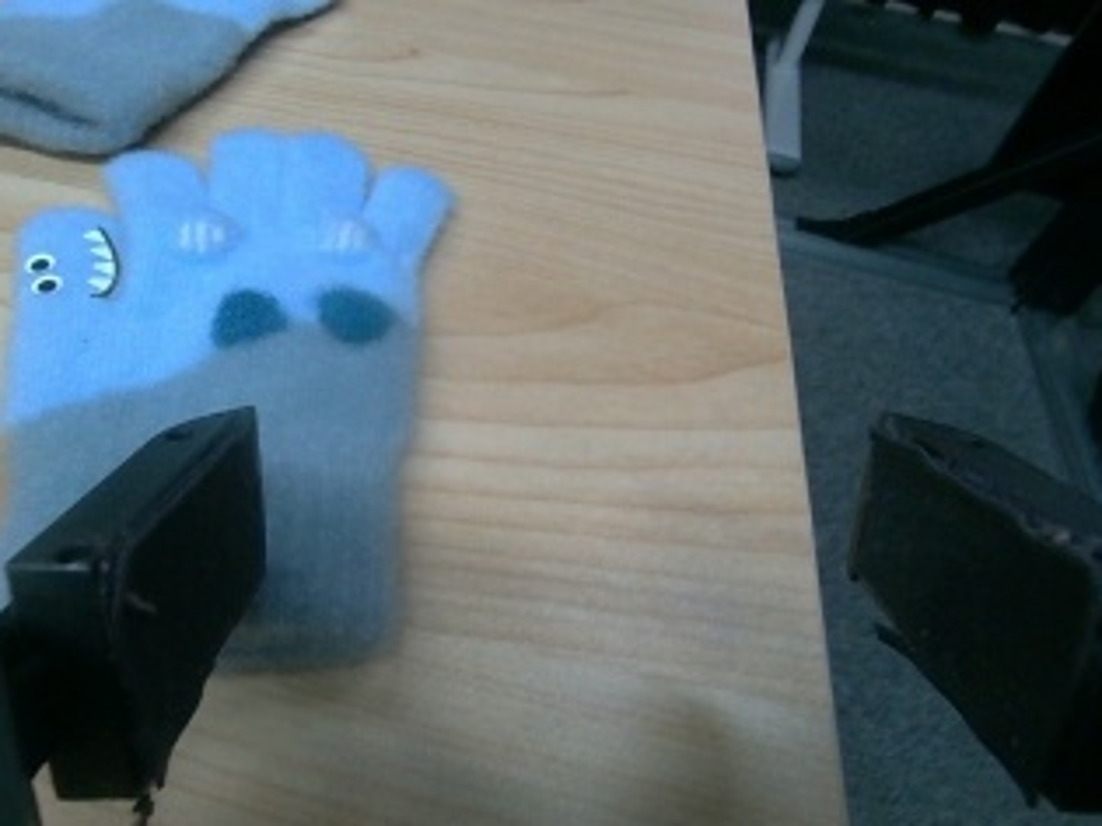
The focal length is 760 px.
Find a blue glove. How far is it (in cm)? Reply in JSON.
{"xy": [208, 372], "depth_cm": 13.1}
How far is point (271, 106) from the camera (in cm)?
20.5
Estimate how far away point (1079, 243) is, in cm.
112.8
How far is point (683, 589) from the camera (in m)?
0.128
